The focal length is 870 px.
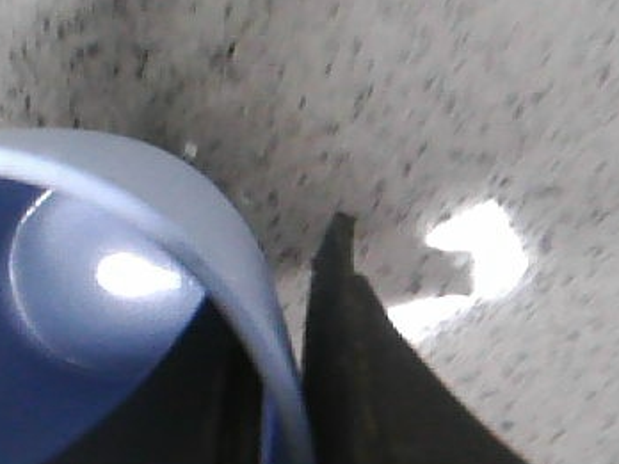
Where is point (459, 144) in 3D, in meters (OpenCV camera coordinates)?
(0.037, -0.022, 0.216)

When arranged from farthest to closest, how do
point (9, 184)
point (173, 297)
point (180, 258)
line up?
point (173, 297)
point (9, 184)
point (180, 258)

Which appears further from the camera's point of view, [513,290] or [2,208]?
[513,290]

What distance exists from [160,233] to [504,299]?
149 mm

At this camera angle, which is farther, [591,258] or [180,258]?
[591,258]

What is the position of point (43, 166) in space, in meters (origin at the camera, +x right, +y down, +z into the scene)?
(-0.026, -0.006, 0.086)

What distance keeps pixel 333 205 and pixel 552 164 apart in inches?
2.17

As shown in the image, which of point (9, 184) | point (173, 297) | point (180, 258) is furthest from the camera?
point (173, 297)

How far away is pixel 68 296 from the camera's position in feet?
0.650

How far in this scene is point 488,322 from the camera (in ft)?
0.725

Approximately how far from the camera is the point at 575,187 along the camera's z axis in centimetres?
21.7

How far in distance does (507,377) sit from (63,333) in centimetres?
10.8

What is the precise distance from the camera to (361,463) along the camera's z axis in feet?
0.258

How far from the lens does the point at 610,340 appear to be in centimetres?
22.2

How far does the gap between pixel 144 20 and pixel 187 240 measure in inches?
5.41

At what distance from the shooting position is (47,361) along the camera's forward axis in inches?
7.60

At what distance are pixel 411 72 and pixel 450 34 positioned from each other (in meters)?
0.013

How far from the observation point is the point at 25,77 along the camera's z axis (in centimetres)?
21.3

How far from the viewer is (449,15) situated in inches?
8.37

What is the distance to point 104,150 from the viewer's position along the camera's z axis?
12.9 cm

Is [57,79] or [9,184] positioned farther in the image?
[57,79]

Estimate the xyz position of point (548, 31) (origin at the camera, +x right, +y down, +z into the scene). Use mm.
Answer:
(59, -50, 213)
